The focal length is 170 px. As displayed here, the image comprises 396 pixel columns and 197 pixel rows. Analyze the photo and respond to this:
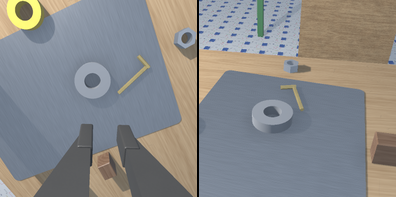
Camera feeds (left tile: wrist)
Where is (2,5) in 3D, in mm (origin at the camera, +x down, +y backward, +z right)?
(-174, -308, -179)

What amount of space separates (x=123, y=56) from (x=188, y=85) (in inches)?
5.89

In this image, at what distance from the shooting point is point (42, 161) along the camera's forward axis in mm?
399

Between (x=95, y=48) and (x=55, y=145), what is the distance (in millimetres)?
237

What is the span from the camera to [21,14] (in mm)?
313

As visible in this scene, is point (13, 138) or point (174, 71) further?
point (13, 138)

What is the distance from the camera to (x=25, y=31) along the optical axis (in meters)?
0.32

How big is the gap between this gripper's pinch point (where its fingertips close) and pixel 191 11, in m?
0.31

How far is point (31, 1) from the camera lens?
0.946ft

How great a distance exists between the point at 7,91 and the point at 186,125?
0.40m

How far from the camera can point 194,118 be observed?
372mm

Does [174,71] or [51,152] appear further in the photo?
[51,152]

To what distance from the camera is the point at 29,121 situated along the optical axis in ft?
1.22

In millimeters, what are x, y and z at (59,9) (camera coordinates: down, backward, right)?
(-167, -311, -73)

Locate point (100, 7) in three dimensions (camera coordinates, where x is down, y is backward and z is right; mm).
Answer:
(-169, -309, 3)

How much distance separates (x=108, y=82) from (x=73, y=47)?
9.8 centimetres

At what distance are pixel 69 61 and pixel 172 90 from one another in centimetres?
22.2

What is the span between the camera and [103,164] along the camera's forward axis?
35.7 cm

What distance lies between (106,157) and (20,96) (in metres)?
0.23

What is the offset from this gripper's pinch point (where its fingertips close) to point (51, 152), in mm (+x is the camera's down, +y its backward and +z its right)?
(103, -265, -115)

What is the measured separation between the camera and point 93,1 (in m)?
0.31

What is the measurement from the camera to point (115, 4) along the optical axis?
1.009 ft

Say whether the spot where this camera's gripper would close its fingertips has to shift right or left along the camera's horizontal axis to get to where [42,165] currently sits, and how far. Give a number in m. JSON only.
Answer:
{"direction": "left", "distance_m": 0.142}

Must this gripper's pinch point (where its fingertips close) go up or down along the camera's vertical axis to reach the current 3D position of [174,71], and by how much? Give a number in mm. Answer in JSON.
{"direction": "up", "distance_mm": 82}
